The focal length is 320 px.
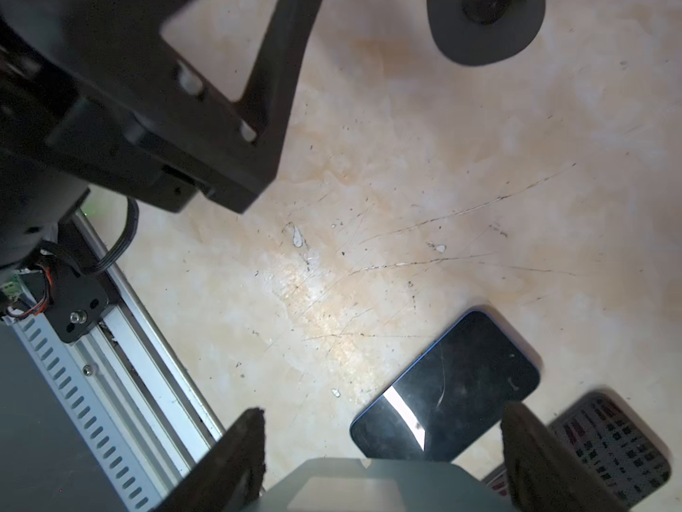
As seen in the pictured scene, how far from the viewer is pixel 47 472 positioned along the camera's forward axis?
367 millimetres

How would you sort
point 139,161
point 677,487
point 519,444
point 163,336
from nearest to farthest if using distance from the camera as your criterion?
point 519,444 → point 139,161 → point 677,487 → point 163,336

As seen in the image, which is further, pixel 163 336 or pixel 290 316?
pixel 163 336

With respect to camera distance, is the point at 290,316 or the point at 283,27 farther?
the point at 290,316

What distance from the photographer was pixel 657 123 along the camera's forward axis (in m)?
0.191

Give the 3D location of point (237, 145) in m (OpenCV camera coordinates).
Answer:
(-0.029, -0.030, 0.098)

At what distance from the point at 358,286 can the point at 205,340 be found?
15.1 centimetres

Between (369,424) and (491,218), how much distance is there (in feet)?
0.597

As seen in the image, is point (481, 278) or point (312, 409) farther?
point (312, 409)

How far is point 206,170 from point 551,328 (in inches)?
9.53

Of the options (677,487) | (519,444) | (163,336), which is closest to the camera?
(519,444)

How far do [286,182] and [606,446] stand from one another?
0.305 metres

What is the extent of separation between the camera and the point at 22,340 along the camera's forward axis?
0.364 meters

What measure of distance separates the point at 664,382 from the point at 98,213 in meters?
0.489

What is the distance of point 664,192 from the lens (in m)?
0.192

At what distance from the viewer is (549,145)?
8.37 inches

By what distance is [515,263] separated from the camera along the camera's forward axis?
22.5 cm

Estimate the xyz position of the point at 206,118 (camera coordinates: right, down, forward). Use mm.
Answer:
(-34, -33, 87)

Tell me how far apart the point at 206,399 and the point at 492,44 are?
366mm

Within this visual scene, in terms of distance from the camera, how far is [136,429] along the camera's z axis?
1.091 feet

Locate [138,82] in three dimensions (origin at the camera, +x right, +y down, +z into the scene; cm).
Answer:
(-4.1, -3.4, 7.2)

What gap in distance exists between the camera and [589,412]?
0.680 ft

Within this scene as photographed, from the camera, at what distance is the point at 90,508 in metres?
0.355
